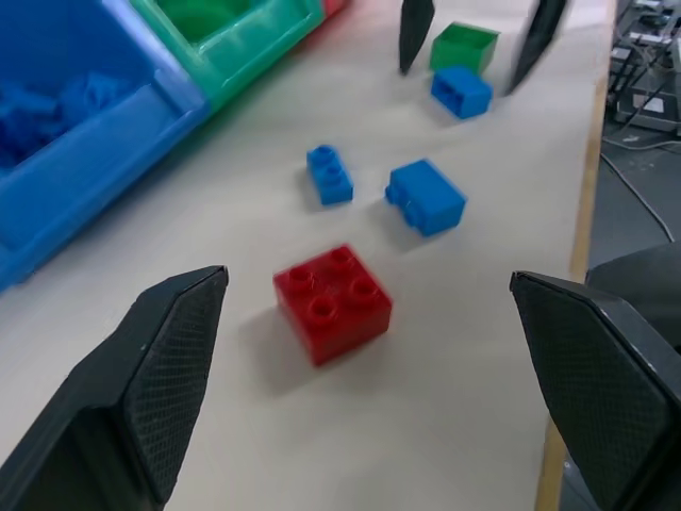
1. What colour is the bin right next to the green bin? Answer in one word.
Blue
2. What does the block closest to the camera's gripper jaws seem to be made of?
Hard, shiny plastic
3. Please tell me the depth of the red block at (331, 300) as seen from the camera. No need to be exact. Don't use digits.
one hundred forty millimetres
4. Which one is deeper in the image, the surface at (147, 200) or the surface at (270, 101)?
the surface at (270, 101)
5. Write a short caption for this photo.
Toy bricks on a white table
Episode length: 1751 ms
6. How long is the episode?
The episode is 1751 ms long.
